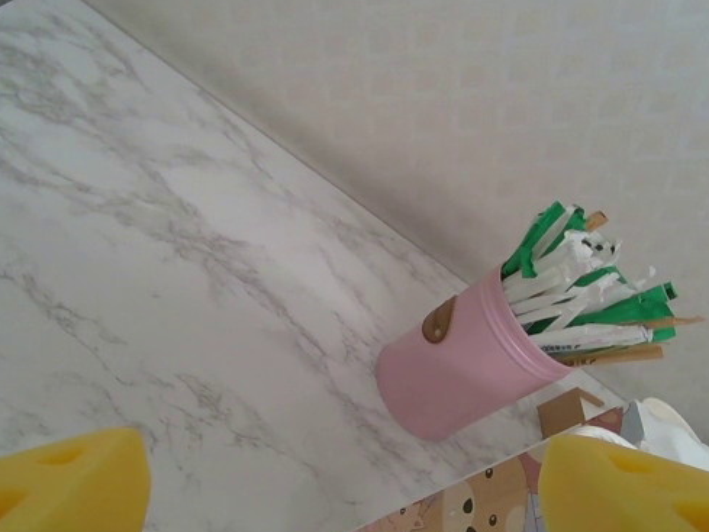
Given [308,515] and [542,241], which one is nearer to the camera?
[308,515]

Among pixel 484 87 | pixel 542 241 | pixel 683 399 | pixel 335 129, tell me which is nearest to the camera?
pixel 542 241

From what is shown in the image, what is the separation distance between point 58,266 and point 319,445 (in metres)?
0.237

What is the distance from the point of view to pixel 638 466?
7.8 cm

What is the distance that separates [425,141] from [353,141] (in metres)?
0.084

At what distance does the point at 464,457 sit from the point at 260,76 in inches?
17.97

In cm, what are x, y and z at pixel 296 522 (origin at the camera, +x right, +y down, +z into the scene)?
(-4.1, 18.3, 39.4)

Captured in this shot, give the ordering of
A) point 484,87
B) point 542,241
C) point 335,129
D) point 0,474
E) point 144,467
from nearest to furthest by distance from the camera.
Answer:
point 0,474 < point 144,467 < point 542,241 < point 484,87 < point 335,129

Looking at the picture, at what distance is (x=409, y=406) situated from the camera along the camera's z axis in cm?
50.7

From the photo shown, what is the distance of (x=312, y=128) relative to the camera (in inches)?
25.99

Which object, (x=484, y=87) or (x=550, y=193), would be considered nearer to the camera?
(x=484, y=87)

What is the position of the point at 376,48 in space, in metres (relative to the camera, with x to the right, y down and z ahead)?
(0.022, -0.223, 0.589)

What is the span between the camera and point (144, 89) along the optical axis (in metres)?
0.558

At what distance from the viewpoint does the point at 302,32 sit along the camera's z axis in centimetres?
59.0

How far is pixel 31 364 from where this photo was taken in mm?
342

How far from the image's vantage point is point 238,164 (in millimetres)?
584

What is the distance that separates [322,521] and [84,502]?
0.371 meters

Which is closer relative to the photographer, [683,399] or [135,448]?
[135,448]

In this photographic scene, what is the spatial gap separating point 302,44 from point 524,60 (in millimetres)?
227

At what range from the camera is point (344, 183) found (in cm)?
68.7

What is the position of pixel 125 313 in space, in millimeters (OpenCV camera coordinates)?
(-166, 35, 404)

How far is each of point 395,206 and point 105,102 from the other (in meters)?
0.349

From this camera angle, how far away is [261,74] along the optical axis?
627 millimetres
